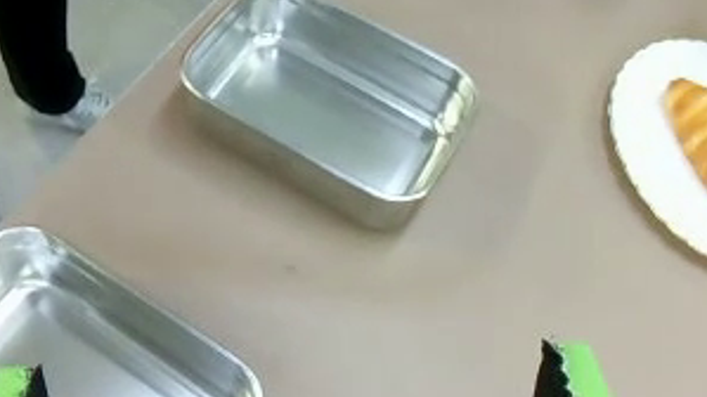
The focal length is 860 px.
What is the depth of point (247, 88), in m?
0.611
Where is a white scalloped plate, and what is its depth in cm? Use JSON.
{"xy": [658, 166], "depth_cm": 59.7}
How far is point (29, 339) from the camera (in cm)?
49.4
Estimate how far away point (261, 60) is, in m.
0.625
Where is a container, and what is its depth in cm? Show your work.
Position in the image: (336, 102)
Edge pixels: (211, 27), (444, 166)
Apparent size = √((444 - 211)² + (166 - 27)²) = 271 px
Physical size ≈ 18.6 cm
Depth = focal length × physical size / apparent size = 860 × 18.6 / 271 = 59.0 cm
